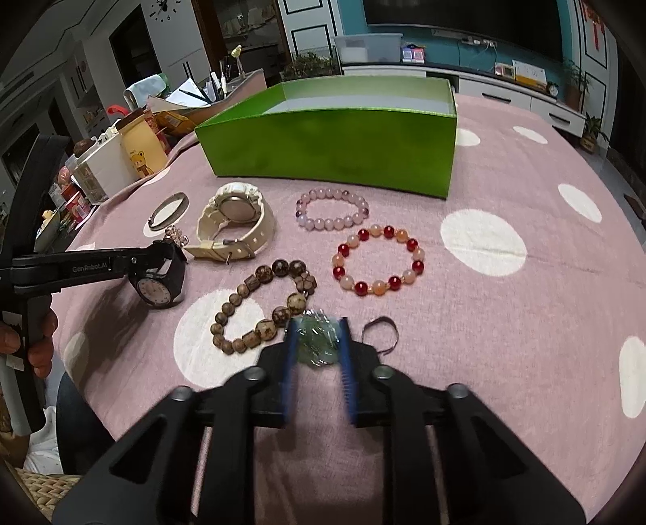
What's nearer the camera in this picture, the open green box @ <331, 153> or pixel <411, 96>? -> open green box @ <331, 153>
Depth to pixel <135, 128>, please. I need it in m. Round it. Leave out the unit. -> 0.31
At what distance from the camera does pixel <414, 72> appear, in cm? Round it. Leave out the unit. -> 127
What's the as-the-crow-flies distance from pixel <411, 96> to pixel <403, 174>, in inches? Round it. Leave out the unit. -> 8
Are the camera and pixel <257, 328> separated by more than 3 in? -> yep
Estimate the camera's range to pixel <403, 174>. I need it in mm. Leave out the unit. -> 189
